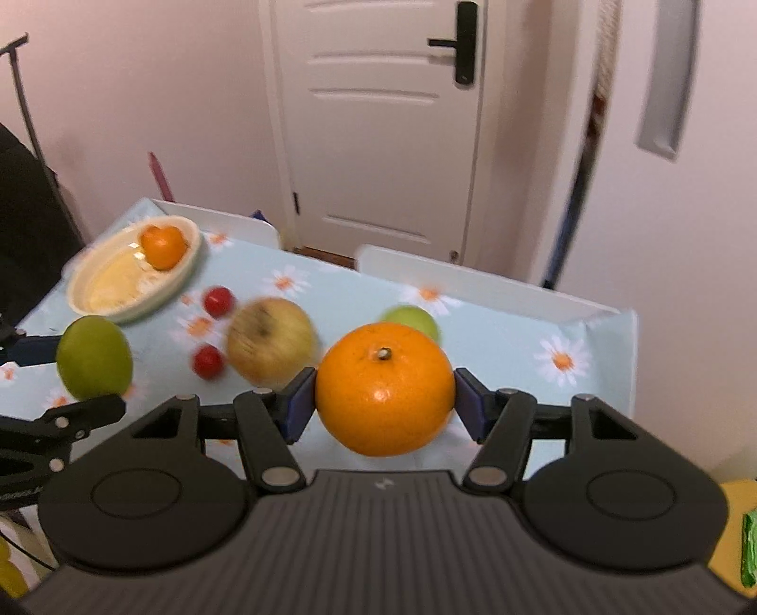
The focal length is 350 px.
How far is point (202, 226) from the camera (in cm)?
45.3
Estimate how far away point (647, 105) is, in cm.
21.5
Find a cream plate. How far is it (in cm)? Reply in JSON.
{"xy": [114, 283], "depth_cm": 37.6}
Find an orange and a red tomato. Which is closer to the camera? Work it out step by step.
Orange: at (384, 383), depth ≈ 11.8 cm
Red tomato: at (208, 362), depth ≈ 26.8 cm
Depths: 11.8 < 26.8
Answer: orange
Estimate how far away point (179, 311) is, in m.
0.347
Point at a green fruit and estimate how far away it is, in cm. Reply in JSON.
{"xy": [93, 357], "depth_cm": 14.3}
